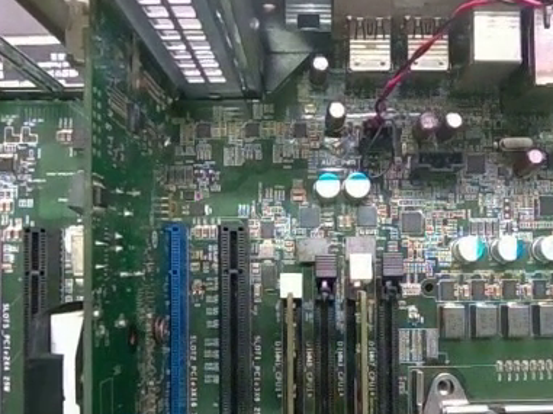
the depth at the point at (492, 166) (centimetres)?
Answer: 18.7 centimetres
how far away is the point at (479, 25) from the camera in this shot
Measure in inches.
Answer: 6.5 inches
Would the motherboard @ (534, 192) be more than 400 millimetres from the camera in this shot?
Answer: Nope
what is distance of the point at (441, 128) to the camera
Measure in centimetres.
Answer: 18.2 centimetres
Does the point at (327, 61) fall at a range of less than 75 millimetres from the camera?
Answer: Nope
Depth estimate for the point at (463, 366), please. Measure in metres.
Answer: 0.179 metres
